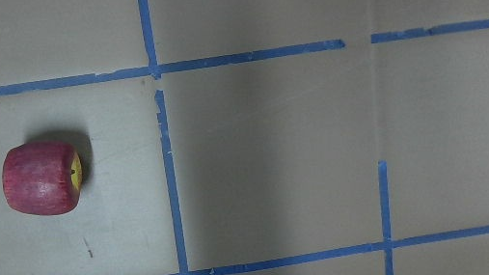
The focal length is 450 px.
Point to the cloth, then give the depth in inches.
I can't see the cloth here.
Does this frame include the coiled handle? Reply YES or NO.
NO
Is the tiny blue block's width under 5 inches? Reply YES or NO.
I can't find the tiny blue block in this picture.
